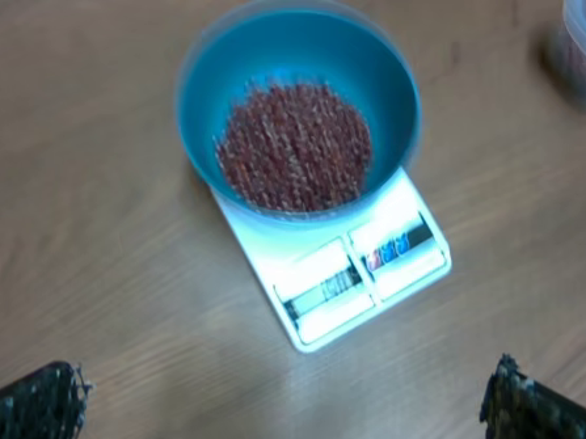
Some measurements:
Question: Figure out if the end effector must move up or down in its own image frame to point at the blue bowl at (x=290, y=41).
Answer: up

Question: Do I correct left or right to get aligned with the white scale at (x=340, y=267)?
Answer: right

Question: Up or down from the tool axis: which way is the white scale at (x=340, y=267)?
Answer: down

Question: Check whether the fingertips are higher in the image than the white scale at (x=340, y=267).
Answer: no

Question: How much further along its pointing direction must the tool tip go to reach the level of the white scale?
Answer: approx. 23 cm

